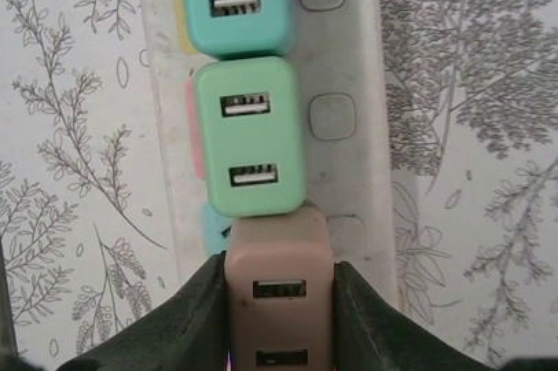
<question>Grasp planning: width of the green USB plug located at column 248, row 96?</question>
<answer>0.025 m</answer>
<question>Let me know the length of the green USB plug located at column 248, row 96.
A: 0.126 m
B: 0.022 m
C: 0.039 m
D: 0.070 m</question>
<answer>C</answer>
